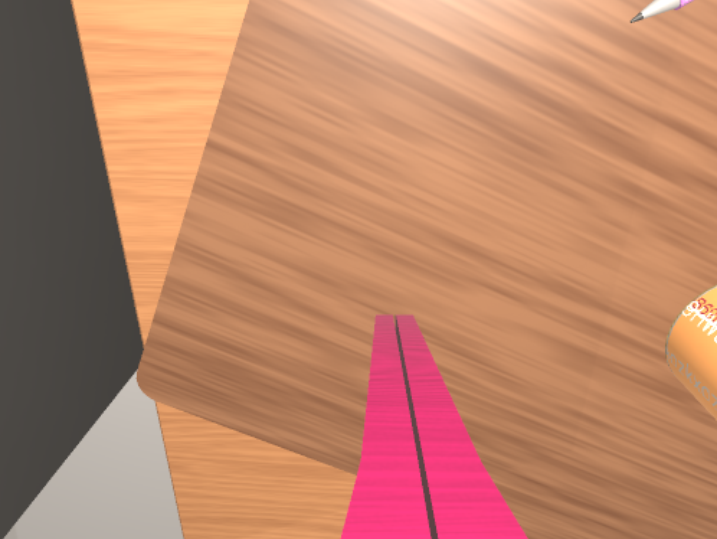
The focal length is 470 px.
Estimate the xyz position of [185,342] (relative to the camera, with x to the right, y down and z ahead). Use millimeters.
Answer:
(-92, 38, 245)

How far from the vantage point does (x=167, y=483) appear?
143.6 cm

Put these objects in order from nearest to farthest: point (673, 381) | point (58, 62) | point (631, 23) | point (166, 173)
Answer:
point (631, 23), point (166, 173), point (673, 381), point (58, 62)

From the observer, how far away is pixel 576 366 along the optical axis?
24.0 cm

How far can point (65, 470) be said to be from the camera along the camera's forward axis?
1.434 meters

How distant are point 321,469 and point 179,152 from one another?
19.6 centimetres

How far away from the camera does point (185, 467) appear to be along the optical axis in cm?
28.4

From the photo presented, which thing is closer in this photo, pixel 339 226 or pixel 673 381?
pixel 339 226

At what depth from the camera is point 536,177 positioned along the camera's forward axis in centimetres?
20.2

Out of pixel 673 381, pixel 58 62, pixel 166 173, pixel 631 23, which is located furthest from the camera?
pixel 58 62

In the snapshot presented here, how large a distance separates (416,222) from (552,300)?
3.03 inches

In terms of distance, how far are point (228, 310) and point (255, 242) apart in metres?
0.041

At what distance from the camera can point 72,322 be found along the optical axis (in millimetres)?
516

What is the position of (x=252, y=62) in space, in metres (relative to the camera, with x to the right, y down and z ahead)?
(-0.043, -0.084, 0.188)

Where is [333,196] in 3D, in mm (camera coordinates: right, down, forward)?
(-11, -33, 209)

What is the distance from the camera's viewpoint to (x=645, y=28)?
0.581ft

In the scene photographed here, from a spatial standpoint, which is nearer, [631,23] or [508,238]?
[631,23]

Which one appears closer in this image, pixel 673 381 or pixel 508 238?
pixel 508 238

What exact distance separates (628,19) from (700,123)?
2.08 inches

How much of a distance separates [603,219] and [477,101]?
0.078m

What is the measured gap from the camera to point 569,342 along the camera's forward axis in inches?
9.23

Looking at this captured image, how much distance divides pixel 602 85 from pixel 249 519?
31.0 centimetres

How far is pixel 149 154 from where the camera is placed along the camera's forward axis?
0.678 ft
